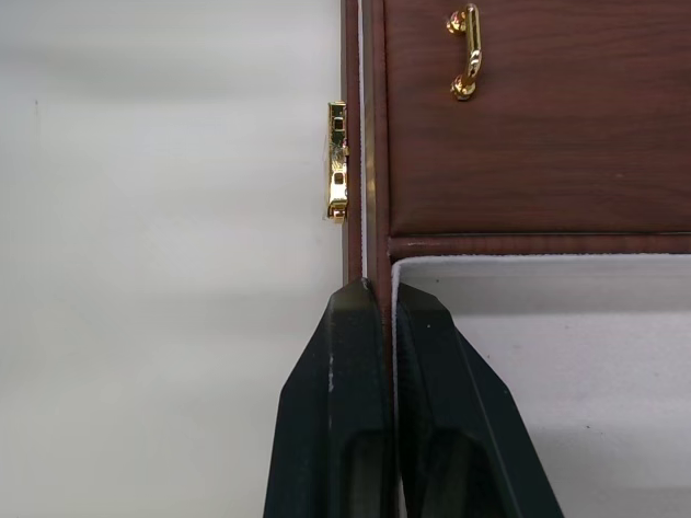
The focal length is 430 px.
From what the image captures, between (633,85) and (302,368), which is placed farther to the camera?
(633,85)

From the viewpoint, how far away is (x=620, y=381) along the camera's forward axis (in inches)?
4.19

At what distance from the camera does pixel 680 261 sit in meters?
0.10

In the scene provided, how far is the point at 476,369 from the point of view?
0.220 ft

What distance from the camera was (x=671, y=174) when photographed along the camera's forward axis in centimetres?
8.8

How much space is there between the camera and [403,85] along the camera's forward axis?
90mm

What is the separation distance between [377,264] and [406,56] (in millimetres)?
47

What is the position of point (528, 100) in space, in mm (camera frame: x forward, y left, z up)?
(90, -39, 34)

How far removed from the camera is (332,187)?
111mm

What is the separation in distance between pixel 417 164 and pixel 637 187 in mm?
46

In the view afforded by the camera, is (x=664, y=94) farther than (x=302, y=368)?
Yes

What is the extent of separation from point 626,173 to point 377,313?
0.06 m

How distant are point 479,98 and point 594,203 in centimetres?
3.2

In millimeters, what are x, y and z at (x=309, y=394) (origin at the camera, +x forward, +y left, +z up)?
(64, 5, -20)

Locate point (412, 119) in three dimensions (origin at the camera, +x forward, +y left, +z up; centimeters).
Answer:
(8.8, -1.4, 2.9)

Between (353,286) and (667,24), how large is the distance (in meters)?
0.09

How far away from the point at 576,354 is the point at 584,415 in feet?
0.05

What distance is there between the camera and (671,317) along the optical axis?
10.7cm

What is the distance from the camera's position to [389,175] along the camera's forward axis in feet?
0.28

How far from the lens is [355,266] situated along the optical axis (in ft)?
0.34
